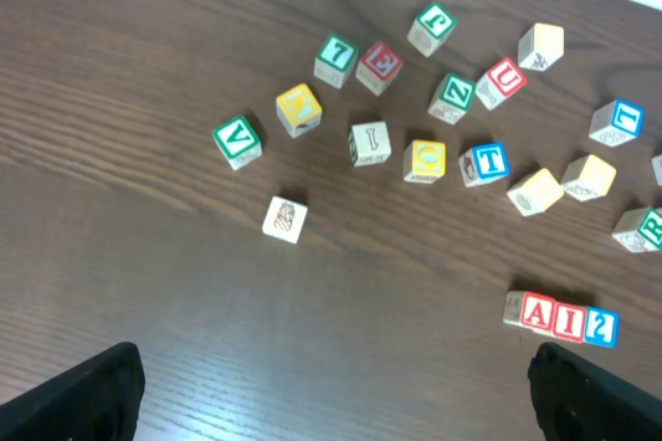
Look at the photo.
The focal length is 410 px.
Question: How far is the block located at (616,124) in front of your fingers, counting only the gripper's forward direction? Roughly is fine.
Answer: To be level with the block located at (616,124), the gripper must still advance 31 centimeters.

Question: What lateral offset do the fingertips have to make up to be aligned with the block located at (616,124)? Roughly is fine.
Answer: The horizontal offset in the image from the tool tip to the block located at (616,124) is 27 centimeters right.

